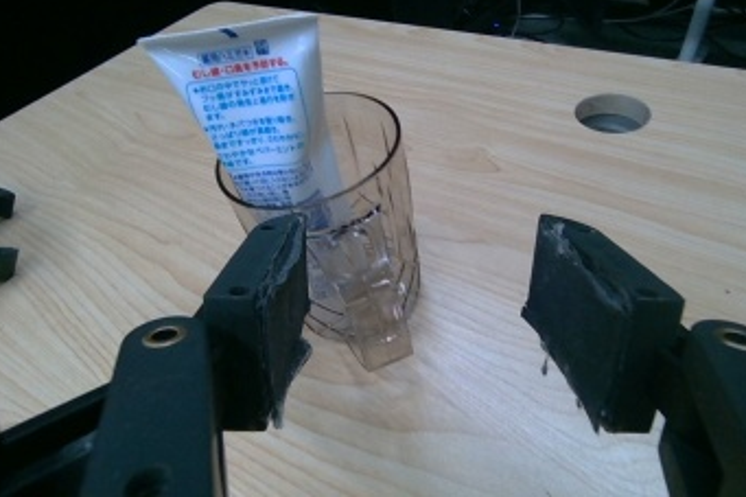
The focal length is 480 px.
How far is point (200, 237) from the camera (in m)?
0.32
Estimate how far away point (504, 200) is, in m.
0.30
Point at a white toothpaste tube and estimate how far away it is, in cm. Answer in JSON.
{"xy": [241, 68], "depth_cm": 16.0}
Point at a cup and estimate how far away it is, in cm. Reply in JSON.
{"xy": [364, 279], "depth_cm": 19.8}
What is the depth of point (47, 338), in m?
0.28
